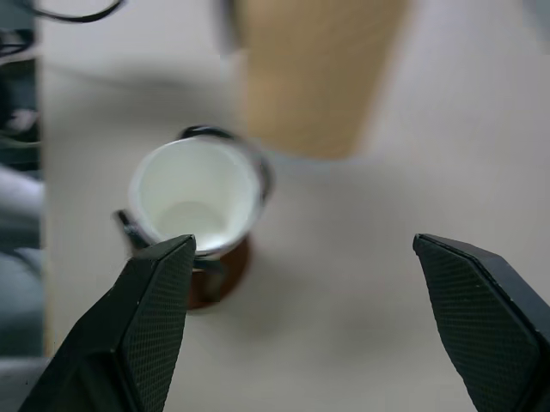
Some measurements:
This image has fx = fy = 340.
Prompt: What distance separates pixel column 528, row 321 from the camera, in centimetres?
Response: The camera is separated from pixel column 528, row 321 by 6.0 centimetres.

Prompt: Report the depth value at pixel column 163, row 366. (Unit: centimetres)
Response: Relative to the camera, pixel column 163, row 366 sits at a depth of 7.4 centimetres.

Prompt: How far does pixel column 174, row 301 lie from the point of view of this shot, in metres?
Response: Seen from the camera, pixel column 174, row 301 lies at a depth of 0.084 metres.

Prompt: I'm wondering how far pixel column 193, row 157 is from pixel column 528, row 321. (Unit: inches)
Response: Pixel column 193, row 157 lies at a distance from pixel column 528, row 321 of about 8.2 inches.

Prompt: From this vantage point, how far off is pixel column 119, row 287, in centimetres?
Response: The distance from the camera to pixel column 119, row 287 is 6.8 centimetres.

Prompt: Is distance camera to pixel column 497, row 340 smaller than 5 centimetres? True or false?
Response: False.

